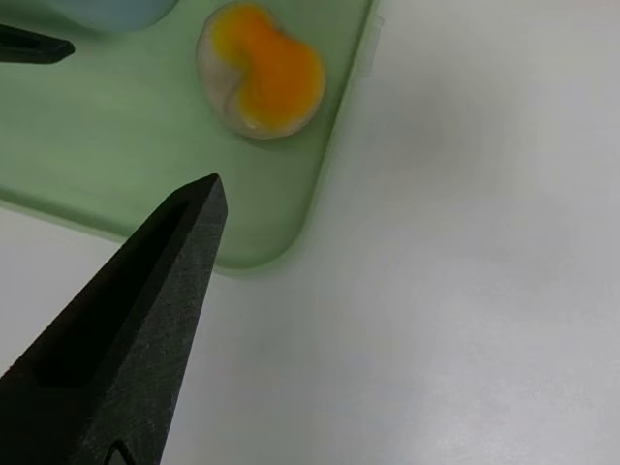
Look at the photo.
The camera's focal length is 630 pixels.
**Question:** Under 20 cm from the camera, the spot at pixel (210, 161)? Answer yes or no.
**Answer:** no

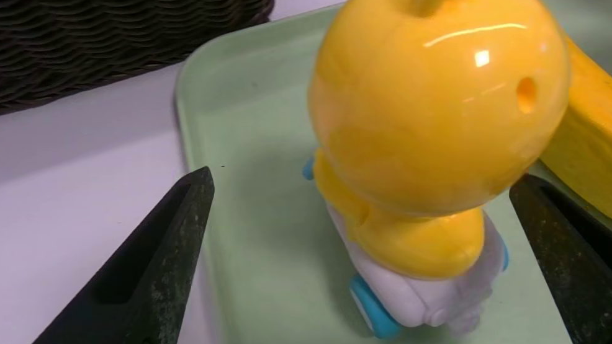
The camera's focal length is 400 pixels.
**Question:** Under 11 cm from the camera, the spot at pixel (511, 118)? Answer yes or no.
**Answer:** yes

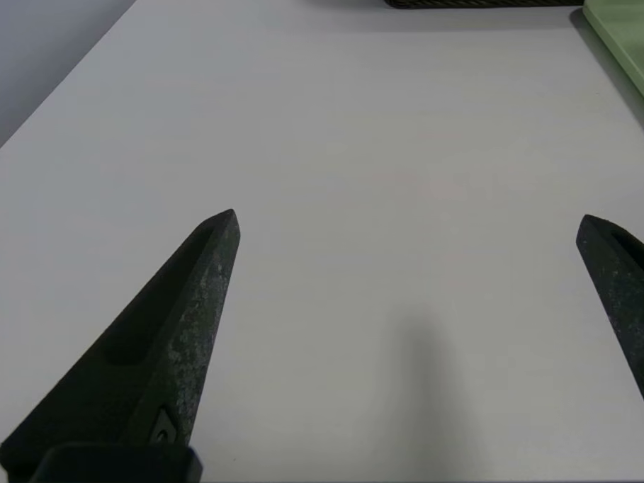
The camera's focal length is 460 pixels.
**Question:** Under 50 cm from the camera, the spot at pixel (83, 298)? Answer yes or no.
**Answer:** yes

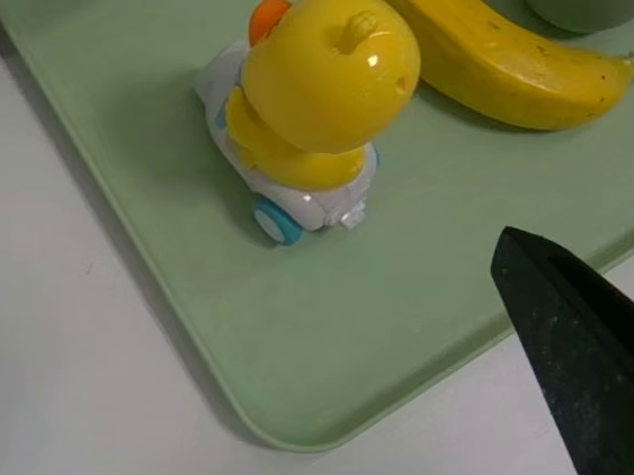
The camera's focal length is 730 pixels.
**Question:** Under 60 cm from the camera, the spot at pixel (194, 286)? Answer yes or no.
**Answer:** yes

